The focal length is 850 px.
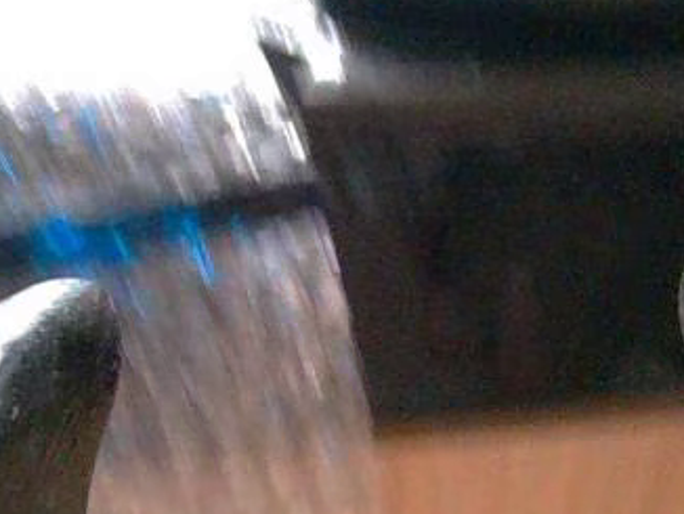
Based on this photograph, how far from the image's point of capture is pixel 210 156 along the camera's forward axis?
0.538 ft

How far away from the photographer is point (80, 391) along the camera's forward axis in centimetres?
8.3

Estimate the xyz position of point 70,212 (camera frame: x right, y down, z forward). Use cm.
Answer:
(-5.3, -0.9, 16.1)

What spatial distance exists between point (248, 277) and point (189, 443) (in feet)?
0.135

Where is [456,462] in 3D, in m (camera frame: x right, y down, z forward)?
(0.038, 0.068, 0.280)

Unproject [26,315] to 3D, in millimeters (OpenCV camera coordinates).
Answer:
(-31, 6, 81)

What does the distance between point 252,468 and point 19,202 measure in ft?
0.255

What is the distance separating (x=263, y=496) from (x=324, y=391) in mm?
31

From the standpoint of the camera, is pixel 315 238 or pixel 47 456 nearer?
pixel 47 456

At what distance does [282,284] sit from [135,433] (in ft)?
0.151

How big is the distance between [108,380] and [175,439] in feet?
0.297

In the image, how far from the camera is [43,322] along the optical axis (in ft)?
0.263

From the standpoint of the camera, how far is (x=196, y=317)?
0.559 feet

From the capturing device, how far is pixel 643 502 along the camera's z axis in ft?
1.028

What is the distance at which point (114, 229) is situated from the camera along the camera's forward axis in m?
0.163

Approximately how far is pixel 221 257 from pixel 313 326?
25 millimetres

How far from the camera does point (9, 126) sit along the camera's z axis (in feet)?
0.516

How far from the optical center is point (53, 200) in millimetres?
160

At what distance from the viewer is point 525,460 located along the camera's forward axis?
286mm
